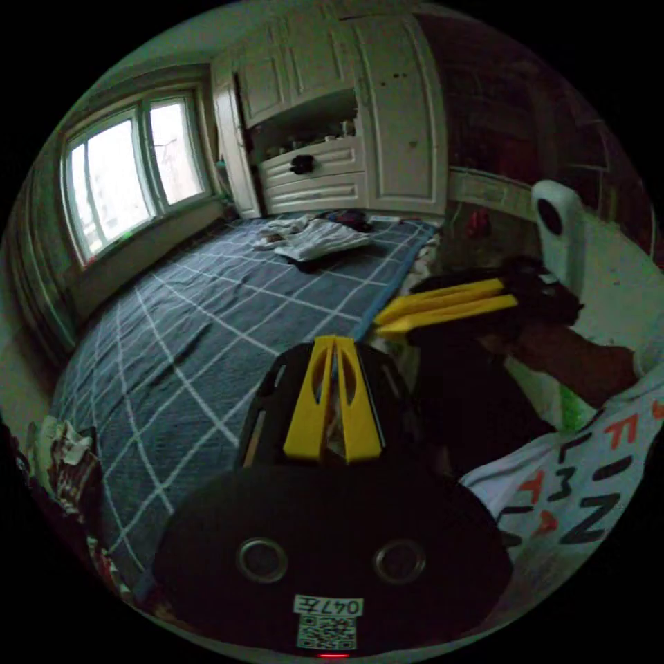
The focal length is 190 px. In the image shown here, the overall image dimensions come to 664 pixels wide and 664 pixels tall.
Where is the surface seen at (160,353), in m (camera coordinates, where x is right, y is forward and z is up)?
(-0.656, 0.554, -0.059)

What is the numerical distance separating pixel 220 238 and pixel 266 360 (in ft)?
6.215

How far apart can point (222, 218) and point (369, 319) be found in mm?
2711

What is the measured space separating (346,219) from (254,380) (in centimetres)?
116.8

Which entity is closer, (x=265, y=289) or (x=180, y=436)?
(x=180, y=436)

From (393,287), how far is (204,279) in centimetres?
106.4

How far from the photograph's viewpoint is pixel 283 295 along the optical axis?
728 mm

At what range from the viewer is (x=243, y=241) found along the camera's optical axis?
1.416 m

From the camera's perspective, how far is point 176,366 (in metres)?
0.500

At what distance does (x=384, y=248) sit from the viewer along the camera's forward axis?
37.32 inches

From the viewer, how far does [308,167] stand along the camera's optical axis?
4.194ft

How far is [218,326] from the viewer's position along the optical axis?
63.5 cm

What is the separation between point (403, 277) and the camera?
746 millimetres

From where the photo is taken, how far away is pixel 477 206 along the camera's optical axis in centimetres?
93.6

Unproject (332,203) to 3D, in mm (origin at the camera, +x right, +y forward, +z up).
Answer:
(-22, 1438, 1155)

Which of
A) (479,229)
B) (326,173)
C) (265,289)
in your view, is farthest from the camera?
(326,173)

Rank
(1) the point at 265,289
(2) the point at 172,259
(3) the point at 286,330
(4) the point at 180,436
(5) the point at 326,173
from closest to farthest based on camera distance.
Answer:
(4) the point at 180,436 < (3) the point at 286,330 < (1) the point at 265,289 < (5) the point at 326,173 < (2) the point at 172,259

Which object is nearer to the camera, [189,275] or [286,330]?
[286,330]

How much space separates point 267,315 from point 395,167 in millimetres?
1355

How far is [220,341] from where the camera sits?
22.49 inches

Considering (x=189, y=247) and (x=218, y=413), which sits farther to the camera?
(x=189, y=247)

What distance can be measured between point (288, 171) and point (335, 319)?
1.758 meters

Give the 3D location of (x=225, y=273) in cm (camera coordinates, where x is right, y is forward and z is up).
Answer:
(-62.9, 98.7, 37.2)
